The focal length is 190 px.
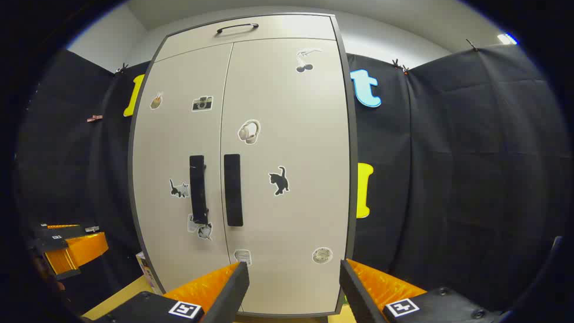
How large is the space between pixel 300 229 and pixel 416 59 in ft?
5.10

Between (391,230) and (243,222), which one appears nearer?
(243,222)

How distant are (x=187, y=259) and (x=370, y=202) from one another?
0.91 metres

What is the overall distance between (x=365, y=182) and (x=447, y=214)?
1.598 feet

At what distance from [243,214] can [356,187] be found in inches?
8.87

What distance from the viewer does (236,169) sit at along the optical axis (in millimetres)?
315

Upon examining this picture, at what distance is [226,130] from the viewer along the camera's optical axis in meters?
0.35

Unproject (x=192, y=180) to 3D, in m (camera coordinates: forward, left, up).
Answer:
(0.318, 0.176, -0.036)

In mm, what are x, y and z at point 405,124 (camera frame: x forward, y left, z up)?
(950, -703, 271)

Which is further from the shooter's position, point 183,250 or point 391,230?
point 391,230

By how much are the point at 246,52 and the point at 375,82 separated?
90.5 cm

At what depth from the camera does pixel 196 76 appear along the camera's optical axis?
352mm

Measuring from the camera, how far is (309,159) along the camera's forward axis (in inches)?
13.53

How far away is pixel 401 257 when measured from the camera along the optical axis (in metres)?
0.79

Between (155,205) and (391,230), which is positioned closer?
(155,205)

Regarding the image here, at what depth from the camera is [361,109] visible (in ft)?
3.15

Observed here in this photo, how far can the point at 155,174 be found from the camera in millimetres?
349

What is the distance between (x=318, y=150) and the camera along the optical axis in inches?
13.52

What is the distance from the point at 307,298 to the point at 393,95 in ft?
3.99

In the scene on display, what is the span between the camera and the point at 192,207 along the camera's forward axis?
1.139 ft

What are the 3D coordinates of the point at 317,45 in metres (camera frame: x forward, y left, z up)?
(0.349, -0.065, 0.305)
